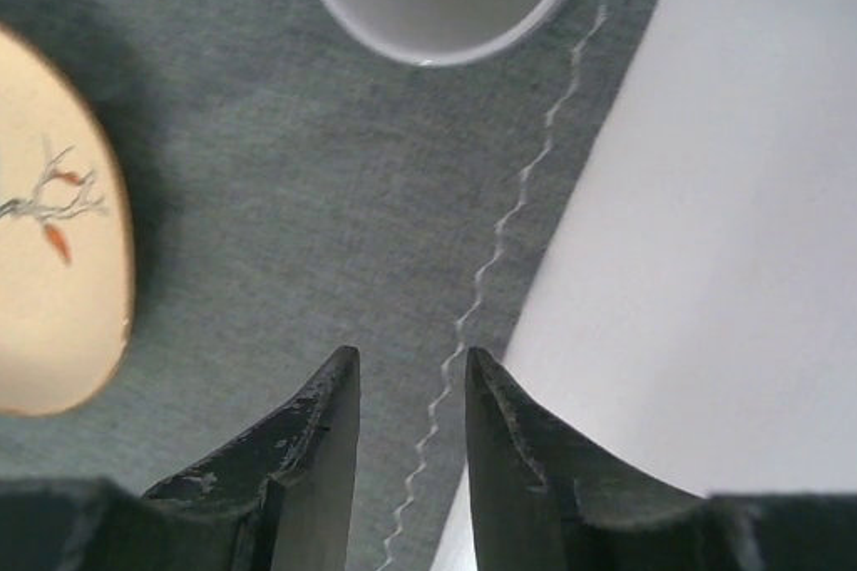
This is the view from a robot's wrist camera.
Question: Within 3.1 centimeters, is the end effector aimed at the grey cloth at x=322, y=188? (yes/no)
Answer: no

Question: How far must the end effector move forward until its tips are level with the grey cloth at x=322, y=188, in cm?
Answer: 12.0 centimeters

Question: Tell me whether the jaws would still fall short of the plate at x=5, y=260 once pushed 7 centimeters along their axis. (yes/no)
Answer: yes

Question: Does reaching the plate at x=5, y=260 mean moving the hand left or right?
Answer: left

